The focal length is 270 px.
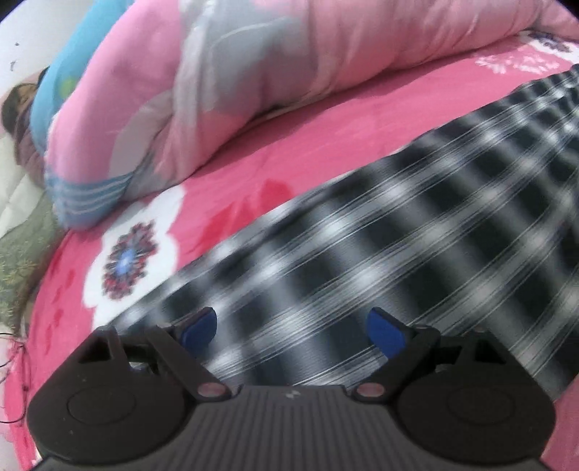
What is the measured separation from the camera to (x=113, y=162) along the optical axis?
30.4 cm

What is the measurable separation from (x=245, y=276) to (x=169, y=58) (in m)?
0.257

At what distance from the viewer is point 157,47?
0.699 feet

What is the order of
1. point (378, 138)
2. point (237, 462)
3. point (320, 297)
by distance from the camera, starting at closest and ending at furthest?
point (237, 462) → point (320, 297) → point (378, 138)

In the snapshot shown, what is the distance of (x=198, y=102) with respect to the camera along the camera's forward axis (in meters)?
0.264

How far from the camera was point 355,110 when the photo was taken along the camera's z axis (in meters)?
0.296

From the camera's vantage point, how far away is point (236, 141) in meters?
0.363

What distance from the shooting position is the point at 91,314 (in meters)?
0.332

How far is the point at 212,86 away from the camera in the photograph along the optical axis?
25.0cm

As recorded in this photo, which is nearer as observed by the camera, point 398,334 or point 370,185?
point 398,334

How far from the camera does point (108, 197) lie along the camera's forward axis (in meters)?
0.359

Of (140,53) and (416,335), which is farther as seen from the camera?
(140,53)

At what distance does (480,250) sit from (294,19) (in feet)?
0.904

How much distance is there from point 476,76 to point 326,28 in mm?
214

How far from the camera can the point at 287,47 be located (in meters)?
0.231

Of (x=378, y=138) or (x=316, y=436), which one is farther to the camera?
(x=378, y=138)

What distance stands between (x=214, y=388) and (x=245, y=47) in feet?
0.965

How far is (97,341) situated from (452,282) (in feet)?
0.643

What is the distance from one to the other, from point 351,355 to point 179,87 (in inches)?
12.37

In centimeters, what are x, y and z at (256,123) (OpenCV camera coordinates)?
(-5.1, -18.0, 35.5)

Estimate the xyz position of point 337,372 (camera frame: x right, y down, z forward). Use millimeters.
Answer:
(29, 77, 161)

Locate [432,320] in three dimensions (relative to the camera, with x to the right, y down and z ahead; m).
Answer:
(0.090, 0.044, 0.154)

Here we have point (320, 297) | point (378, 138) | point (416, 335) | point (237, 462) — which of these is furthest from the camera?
point (378, 138)
